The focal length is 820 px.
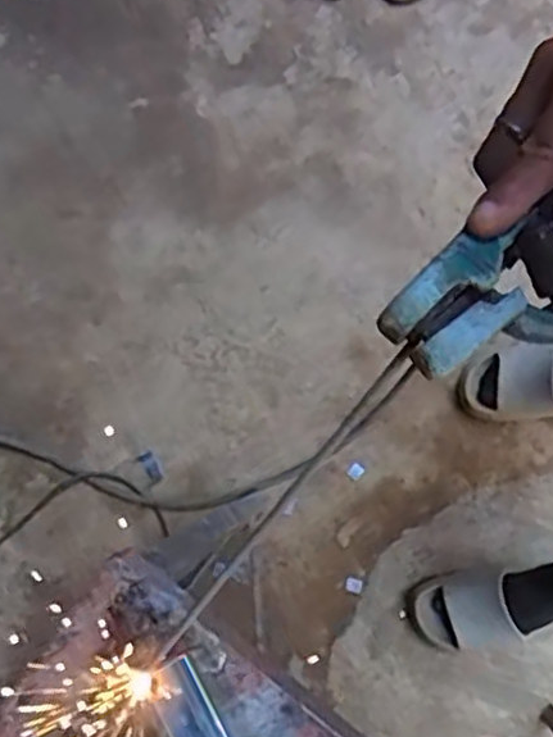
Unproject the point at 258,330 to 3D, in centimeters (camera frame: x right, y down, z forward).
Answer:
(-3.0, -6.5, 138.3)

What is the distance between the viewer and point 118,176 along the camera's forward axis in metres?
1.46

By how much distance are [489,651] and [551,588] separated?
152mm

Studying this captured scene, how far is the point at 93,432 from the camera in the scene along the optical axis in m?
1.36

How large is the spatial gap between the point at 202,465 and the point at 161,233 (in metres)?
0.42

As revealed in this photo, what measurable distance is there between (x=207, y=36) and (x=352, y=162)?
37.9cm

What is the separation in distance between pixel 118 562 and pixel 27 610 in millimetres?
950

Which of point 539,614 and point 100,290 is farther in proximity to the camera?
point 100,290

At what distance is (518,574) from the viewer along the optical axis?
1.21 m

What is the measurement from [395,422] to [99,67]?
83.3 centimetres

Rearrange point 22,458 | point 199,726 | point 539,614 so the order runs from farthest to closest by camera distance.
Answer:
point 22,458 → point 539,614 → point 199,726

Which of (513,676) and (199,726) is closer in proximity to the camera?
(199,726)

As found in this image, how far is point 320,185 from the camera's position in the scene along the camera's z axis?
1426mm

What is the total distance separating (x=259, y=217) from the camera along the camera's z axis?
4.681 ft

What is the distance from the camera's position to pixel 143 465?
1.35 meters

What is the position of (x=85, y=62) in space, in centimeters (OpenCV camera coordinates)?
(-34.7, -55.8, 149.4)

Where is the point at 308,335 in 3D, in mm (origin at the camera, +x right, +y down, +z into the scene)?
(54, -56, 1371)

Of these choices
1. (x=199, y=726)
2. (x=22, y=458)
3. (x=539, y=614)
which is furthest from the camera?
(x=22, y=458)

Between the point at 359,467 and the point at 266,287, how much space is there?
0.34m

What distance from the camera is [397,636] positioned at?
1276mm

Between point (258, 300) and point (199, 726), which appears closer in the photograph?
point (199, 726)

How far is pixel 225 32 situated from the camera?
151.7 centimetres

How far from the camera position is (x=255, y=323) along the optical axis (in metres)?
1.39
